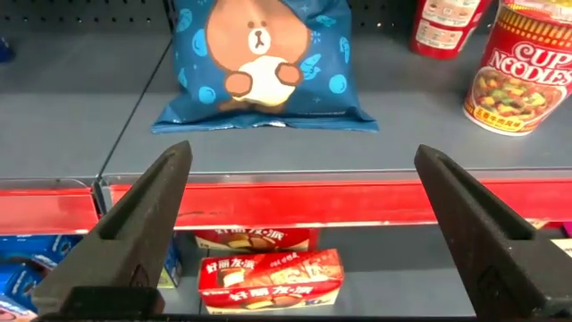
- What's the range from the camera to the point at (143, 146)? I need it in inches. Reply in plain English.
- Along the camera's viewing axis, the point at (143, 146) is 10.4 in out.
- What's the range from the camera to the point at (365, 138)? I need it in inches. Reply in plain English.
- Along the camera's viewing axis, the point at (365, 138) is 11.1 in out.
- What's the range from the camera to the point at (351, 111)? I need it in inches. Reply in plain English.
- Along the camera's viewing axis, the point at (351, 111) is 11.6 in out.
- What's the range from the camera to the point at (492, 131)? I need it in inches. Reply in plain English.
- Along the camera's viewing axis, the point at (492, 131) is 11.5 in out.
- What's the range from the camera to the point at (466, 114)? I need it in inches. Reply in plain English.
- Along the camera's viewing axis, the point at (466, 114) is 12.3 in out.
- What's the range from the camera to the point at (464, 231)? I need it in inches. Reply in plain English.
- Along the camera's viewing axis, the point at (464, 231) is 3.6 in out.
